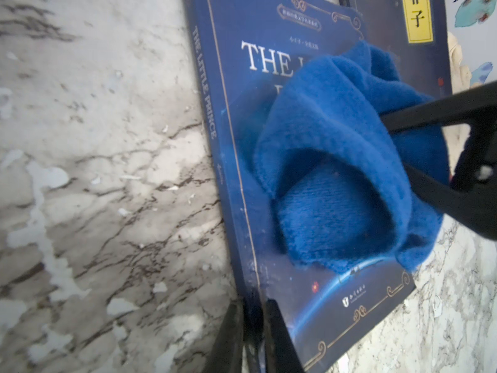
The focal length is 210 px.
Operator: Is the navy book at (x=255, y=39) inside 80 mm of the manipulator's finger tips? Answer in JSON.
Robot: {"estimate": false}
